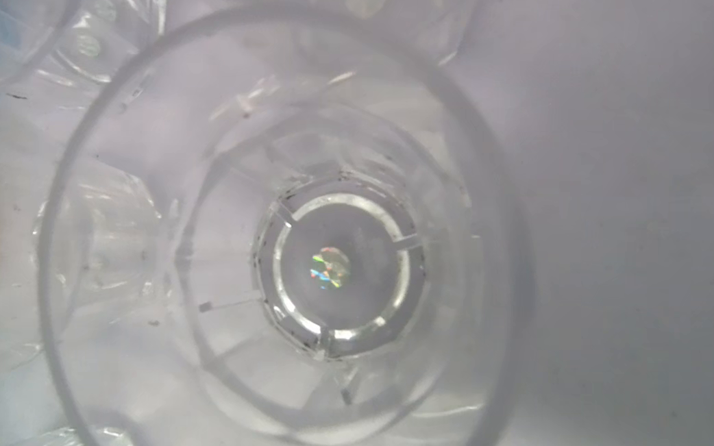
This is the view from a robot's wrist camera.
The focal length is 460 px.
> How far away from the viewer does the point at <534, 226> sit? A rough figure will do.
About 15 cm
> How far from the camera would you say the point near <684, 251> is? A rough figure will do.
About 15 cm
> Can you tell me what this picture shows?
It is a close, slightly blurry view down onto a clear, round, cup-like object with a bright ring and a small shimmering spot at its centre, with other clear items along the left on a pale greyish-lavender surface.
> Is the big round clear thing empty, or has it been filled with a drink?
It looks empty, with no drink visible in it.
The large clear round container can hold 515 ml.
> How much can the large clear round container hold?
515 ml
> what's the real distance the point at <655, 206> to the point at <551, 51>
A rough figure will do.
About 5 cm
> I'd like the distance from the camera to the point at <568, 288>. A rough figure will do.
About 15 cm
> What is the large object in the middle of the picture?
It looks like a clear, round cup or similar see-through container, seen from above.
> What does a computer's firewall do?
It monitors network traffic and blocks connections that aren't allowed.
